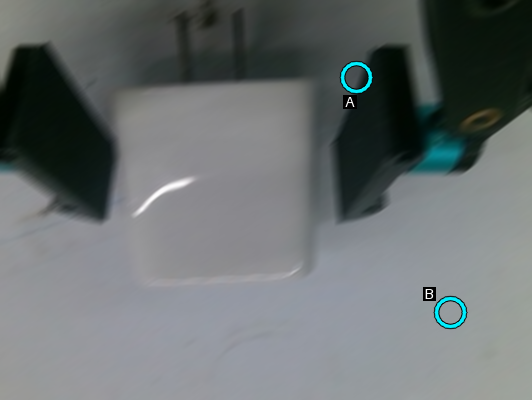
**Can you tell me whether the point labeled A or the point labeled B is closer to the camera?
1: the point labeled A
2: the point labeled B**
1: the point labeled A

